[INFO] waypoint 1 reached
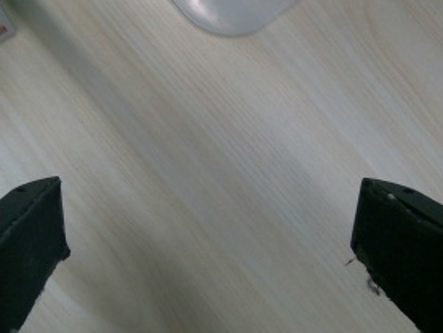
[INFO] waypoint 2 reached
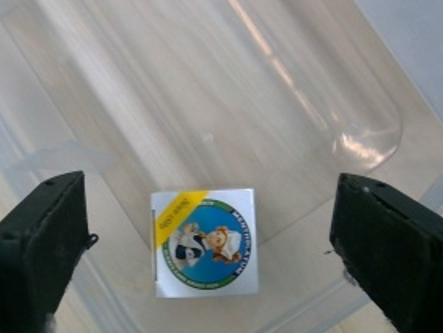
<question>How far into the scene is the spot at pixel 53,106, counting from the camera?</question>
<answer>around 20.9cm</answer>
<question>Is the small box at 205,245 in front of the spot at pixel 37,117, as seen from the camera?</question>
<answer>yes</answer>
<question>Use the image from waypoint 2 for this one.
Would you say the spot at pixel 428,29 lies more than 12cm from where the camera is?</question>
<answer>yes</answer>
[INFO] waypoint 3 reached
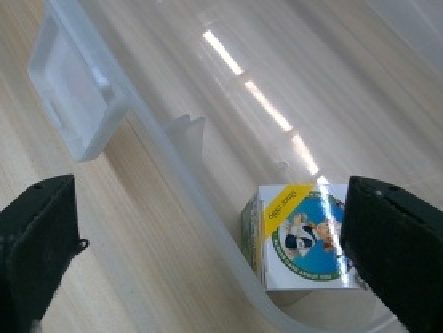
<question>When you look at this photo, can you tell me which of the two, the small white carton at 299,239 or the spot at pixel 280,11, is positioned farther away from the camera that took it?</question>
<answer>the spot at pixel 280,11</answer>
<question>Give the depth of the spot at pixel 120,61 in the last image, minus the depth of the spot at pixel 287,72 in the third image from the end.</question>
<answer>7.5cm</answer>
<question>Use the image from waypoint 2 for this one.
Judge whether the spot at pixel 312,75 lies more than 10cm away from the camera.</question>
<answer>yes</answer>
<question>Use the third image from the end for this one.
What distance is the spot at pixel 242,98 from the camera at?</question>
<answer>around 16.8cm</answer>
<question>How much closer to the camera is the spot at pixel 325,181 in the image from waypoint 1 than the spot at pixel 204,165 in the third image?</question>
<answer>5.8cm</answer>
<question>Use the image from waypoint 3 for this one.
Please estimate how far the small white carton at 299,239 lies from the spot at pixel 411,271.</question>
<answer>around 7.7cm</answer>
